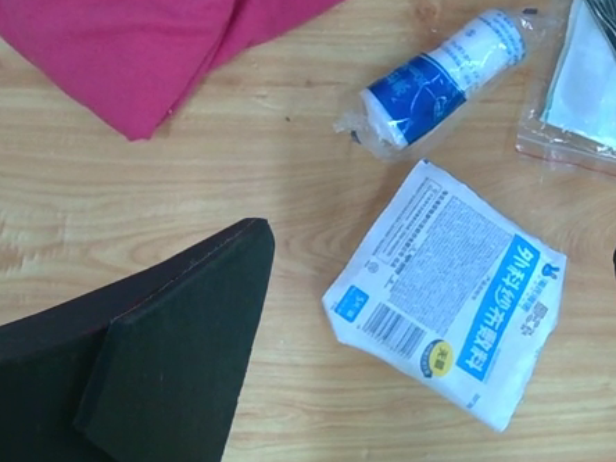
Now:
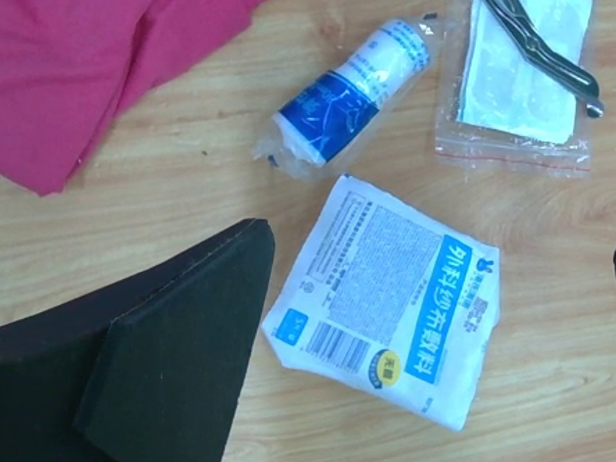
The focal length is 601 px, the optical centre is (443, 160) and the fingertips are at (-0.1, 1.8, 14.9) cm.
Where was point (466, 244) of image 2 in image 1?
[535, 247]
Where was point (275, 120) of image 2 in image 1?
[363, 95]
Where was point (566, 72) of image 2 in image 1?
out of view
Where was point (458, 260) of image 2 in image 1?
[524, 261]
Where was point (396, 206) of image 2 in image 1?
[470, 198]
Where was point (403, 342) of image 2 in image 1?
[458, 335]
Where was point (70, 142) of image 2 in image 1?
[163, 92]
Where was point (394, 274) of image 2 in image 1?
[459, 266]
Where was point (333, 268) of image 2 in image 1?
[400, 252]
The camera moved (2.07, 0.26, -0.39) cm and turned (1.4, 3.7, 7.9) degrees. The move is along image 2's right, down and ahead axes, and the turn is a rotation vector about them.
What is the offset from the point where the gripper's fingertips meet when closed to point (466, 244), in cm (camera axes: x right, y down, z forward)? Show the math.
Same point in image 1: (535, 247)
Lens distortion: small
Corrected for the turn = (535, 247) rotated by (-1.4, -3.7, -7.9) degrees = (508, 250)
Shift in x = 508 − 466 = 42 px
Pixels from centre = 508 − 443 = 65 px
Depth = (focal length × move right − pixels from centre × move ahead) ÷ shift = (601 × 2.07 − 65 × (-0.39)) ÷ 42 = (1244.07 − (-25.35)) ÷ 42 = 1269.42 ÷ 42 = 30.2 cm
Right of the camera = (x − centre x) × depth ÷ focal length = (466 − 443) × 30.2 ÷ 601 = 1.2 cm
Down from the camera = (y − centre y) × depth ÷ focal length = (244 − 160) × 30.2 ÷ 601 = 4.2 cm
Offset = (right, down, depth) − fingertips = (1.2, 4.2, 30.2) − (-0.1, 1.8, 14.9) = (1.3, 2.4, 15.3) cm
If I closed now, would that point be between the fingertips? no
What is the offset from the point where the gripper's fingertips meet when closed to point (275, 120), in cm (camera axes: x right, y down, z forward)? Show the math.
Same point in image 1: (363, 95)
Lens distortion: small
Corrected for the turn = (363, 95) rotated by (-1.4, -3.7, -7.9) degrees = (316, 124)
Shift in x = 316 − 275 = 41 px
Pixels from centre = 316 − 443 = -127 px
Depth = (focal length × move right − pixels from centre × move ahead) ÷ shift = (601 × 2.07 − (-127) × (-0.39)) ÷ 41 = (1244.07 − 49.53) ÷ 41 = 1194.54 ÷ 41 = 29.1 cm
Right of the camera = (x − centre x) × depth ÷ focal length = (275 − 443) × 29.1 ÷ 601 = -8.1 cm
Down from the camera = (y − centre y) × depth ÷ focal length = (120 − 160) × 29.1 ÷ 601 = -1.9 cm
Offset = (right, down, depth) − fingertips = (-8.1, -1.9, 29.1) − (-0.1, 1.8, 14.9) = (-8.0, -3.7, 14.2) cm
If I closed now, would that point be between the fingertips? no
